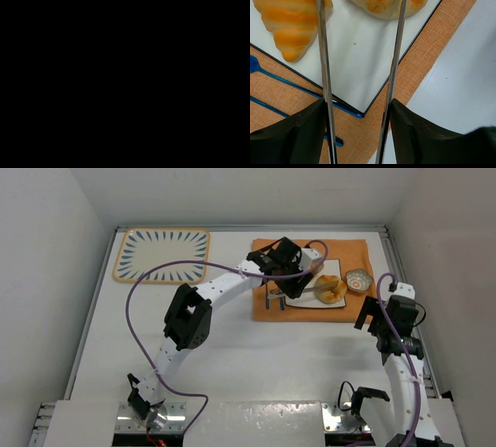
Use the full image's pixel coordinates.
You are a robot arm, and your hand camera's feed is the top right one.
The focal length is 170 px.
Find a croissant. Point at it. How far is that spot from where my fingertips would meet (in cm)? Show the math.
Where the fingertips would meet: pixel (358, 101), depth ≈ 14.9 cm
Croissant: pixel (291, 15), depth ≈ 17.4 cm
Ahead = object depth − fingertip depth = 17.4 − 14.9 = 2.5 cm
Right of the fingertips ≈ -7.0 cm
Down from the fingertips ≈ -8.6 cm
Total distance = √(ahead² + right² + down²) = √(2.5² + (-7.0)² + (-8.6)²) = 11.4 cm
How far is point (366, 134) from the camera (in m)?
0.243
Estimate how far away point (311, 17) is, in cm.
18.3
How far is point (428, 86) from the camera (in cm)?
25.3
